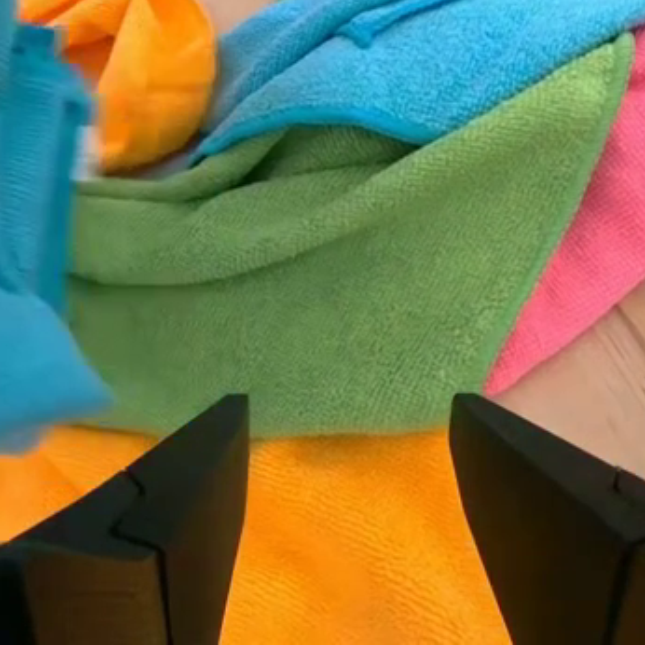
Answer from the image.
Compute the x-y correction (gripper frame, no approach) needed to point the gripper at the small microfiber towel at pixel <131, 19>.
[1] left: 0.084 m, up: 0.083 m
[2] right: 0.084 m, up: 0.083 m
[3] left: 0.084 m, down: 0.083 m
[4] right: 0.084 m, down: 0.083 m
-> 1
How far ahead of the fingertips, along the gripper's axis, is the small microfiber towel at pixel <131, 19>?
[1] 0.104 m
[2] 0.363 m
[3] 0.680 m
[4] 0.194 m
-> 4
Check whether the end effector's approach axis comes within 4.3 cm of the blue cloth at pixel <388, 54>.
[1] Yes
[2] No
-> 2
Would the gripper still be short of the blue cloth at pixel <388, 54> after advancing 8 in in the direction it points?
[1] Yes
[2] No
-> 2
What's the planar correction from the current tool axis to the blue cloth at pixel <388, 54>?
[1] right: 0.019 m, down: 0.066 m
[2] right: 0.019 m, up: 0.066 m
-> 2
